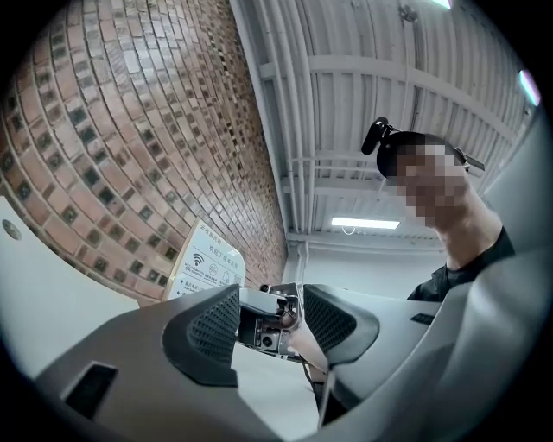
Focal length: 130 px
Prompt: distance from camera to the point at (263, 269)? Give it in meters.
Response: About 1.68 metres.

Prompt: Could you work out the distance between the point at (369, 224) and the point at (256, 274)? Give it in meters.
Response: About 2.09 metres.

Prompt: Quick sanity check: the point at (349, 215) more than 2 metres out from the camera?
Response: Yes.

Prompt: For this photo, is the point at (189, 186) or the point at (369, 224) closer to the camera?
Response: The point at (189, 186).

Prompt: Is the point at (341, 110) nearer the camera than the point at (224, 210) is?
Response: No.

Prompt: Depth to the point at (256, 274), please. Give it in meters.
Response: About 1.44 metres.

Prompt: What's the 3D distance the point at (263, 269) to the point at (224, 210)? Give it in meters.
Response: About 1.16 metres.

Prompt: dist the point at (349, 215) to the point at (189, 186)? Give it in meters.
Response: About 3.03 metres.

